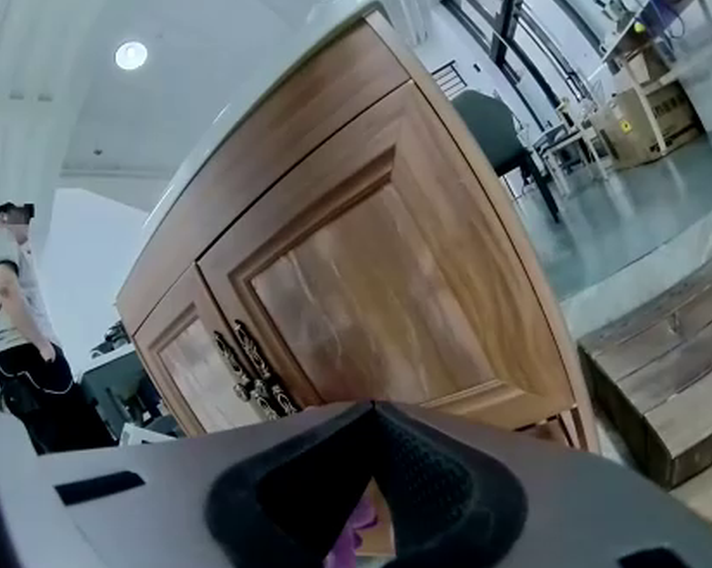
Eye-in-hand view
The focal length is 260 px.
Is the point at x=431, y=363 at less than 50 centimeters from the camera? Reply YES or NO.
YES
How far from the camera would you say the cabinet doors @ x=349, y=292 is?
21.6 centimeters
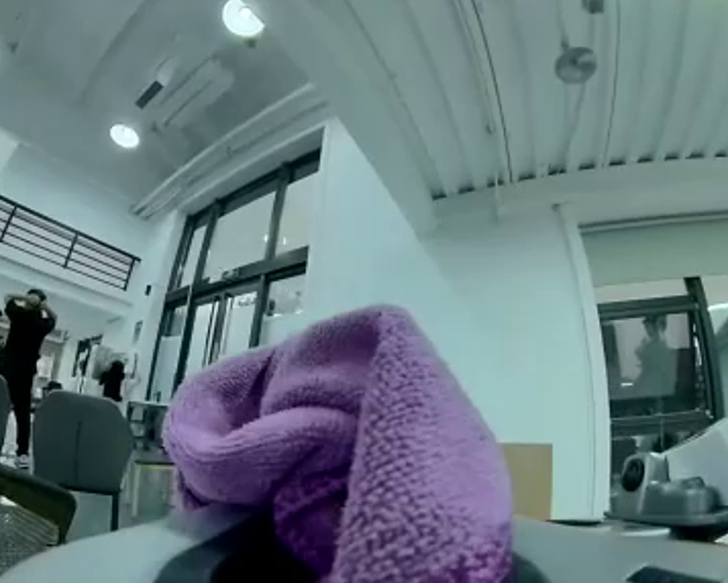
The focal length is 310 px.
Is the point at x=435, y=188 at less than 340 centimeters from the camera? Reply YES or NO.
YES
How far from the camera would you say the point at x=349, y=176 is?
342.6 centimeters
